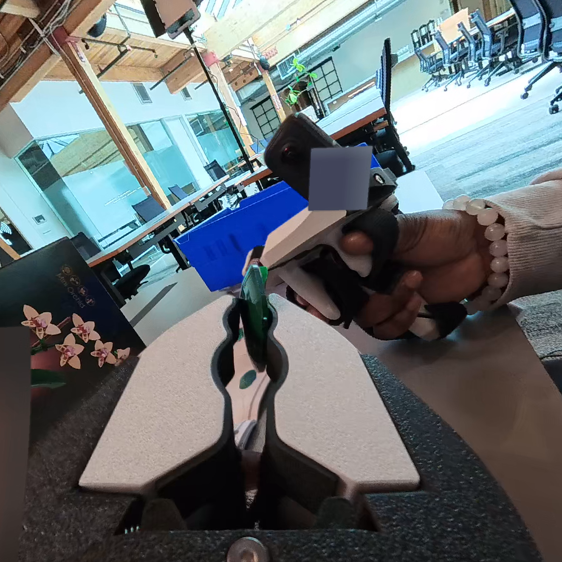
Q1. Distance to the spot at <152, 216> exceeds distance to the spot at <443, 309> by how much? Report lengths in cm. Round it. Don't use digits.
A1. three hundred seventy-seven centimetres

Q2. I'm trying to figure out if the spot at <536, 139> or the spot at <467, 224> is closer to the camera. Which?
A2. the spot at <467, 224>

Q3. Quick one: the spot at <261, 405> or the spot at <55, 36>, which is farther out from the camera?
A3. the spot at <55, 36>

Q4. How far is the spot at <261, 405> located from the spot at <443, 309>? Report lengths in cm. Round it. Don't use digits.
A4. fifteen centimetres

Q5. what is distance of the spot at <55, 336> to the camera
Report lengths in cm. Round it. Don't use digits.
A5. thirty-two centimetres

